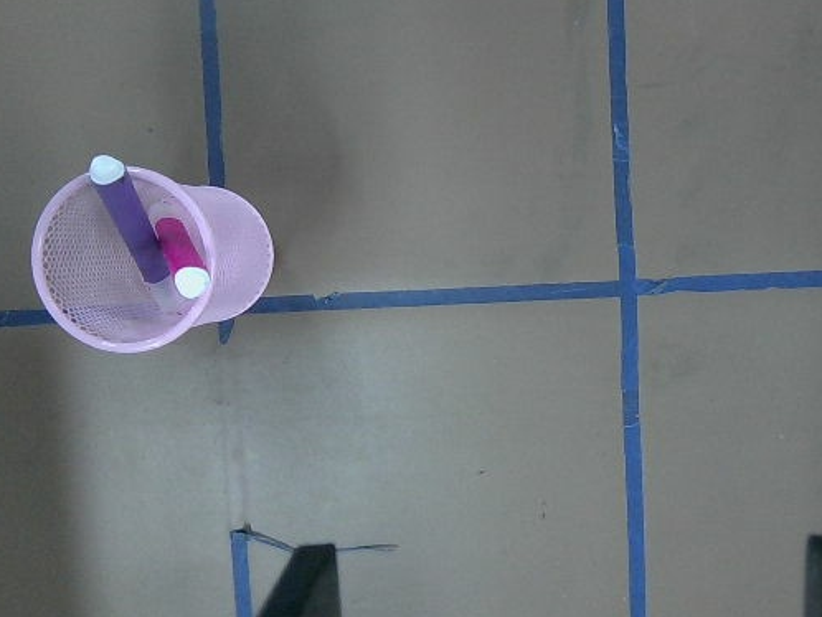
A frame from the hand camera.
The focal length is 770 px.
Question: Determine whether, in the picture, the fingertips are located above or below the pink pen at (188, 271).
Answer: below

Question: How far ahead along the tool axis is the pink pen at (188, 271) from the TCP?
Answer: around 20.1 cm

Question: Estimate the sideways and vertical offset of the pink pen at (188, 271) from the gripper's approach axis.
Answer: left: 16.1 cm / up: 4.0 cm

